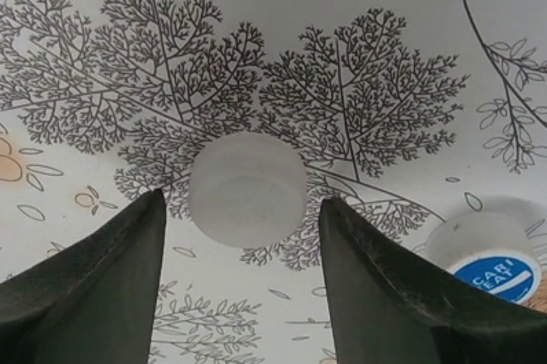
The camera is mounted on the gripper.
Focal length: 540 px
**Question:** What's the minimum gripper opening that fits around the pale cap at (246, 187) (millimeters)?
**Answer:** Maybe 30mm.

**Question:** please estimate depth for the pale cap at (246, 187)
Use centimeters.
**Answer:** 13.7cm from the camera.

